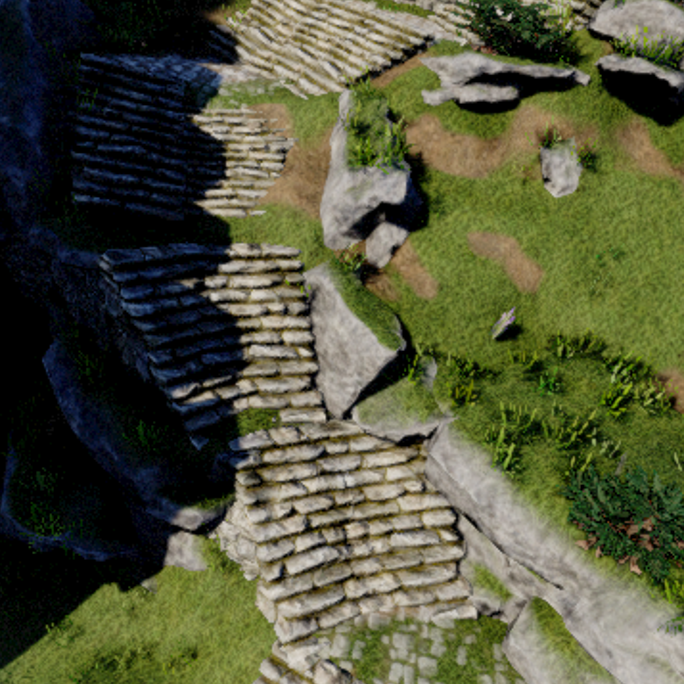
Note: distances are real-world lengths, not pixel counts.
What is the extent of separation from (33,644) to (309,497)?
5.87 meters

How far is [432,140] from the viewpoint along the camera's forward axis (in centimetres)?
1501

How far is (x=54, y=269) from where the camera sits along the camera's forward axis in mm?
13430

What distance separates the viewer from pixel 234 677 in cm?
977

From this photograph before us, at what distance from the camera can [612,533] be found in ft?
28.7

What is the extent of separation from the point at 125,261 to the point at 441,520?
759cm

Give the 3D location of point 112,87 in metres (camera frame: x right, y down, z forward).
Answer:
(-5.08, -5.52, 14.33)

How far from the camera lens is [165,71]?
15.3 metres

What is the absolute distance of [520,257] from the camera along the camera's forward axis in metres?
13.9

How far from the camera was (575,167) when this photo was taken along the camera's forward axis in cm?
1479

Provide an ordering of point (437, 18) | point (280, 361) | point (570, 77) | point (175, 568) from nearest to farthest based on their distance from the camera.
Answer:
point (175, 568), point (280, 361), point (570, 77), point (437, 18)

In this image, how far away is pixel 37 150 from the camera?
519 inches

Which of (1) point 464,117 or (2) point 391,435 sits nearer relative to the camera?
(2) point 391,435

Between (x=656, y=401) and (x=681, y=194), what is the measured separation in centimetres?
545

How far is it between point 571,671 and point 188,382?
26.9 ft

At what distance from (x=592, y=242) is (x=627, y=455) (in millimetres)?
5403

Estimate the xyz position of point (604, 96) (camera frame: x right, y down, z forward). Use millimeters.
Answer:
(6258, -5739, 15263)

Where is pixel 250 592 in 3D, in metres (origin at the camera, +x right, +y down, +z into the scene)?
(-1.63, 4.46, 10.42)

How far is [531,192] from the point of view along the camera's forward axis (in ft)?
48.1

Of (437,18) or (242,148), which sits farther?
(437,18)

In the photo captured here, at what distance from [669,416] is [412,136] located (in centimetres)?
848

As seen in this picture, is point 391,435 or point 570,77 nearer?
point 391,435

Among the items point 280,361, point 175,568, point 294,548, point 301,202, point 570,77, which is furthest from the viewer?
point 570,77
